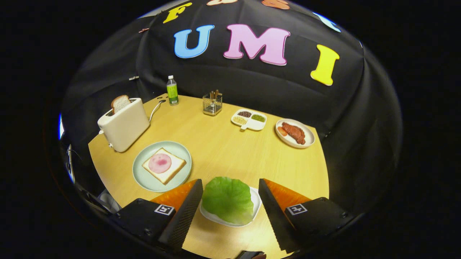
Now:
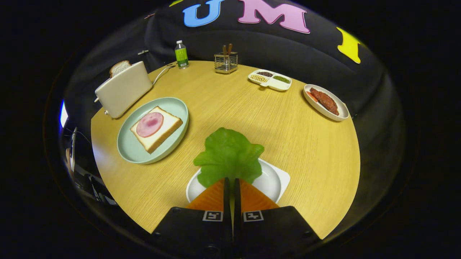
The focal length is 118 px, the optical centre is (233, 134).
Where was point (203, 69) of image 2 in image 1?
[192, 108]
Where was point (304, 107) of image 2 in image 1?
[276, 142]
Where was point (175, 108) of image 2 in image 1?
[179, 151]
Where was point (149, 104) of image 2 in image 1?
[154, 145]
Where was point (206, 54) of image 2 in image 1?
[194, 90]
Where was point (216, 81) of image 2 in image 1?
[206, 125]
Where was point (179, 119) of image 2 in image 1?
[184, 161]
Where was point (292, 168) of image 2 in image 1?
hidden
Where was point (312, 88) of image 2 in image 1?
[283, 122]
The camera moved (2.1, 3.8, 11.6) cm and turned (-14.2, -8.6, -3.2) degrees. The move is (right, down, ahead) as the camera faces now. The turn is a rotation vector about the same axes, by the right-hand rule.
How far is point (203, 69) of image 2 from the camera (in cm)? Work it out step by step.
In image 1: (192, 108)
Lens distortion: too large to triangulate
Depth by eye ≈ 49.1 cm
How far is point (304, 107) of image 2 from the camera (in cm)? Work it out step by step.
In image 1: (276, 142)
Lens distortion: too large to triangulate
Depth by eye ≈ 30.5 cm
